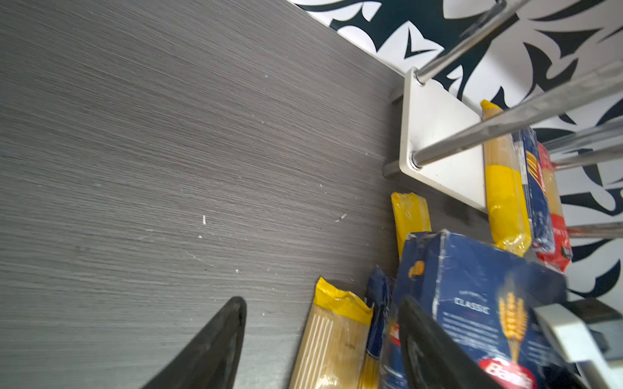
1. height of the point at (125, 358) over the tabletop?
0.0 cm
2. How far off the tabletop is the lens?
28.7 cm
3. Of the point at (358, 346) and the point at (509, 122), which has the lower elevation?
The point at (358, 346)
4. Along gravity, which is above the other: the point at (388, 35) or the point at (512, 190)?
The point at (512, 190)
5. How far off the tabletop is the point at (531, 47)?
15.7 cm
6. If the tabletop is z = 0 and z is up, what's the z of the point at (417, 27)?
6.5 cm
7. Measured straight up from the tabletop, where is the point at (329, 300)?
1.7 cm
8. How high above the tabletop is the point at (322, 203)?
0.0 cm
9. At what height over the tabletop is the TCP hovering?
19.3 cm
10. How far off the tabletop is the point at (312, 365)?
3.0 cm
